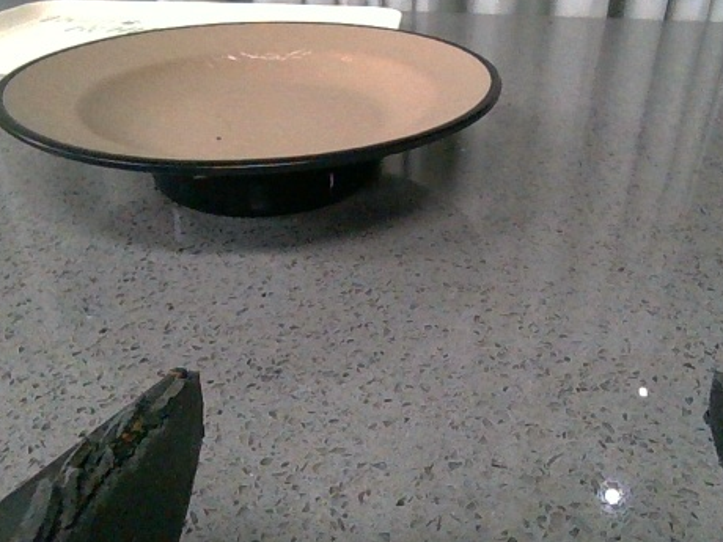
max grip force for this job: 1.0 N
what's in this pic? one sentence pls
A tan dish with a dark rim and dark base sits on a speckled gray countertop, with an off-white flat item behind it and gripper fingers at the bottom left and right edges.

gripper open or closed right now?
The gripper is open.

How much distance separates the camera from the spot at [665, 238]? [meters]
I'd estimate 0.255 m.

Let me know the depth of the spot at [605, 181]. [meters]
Somewhere near 0.303 m.

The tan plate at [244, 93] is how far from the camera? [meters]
The camera is 0.349 m from the tan plate at [244, 93].

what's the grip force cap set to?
The grip force cap is 1.0 N.

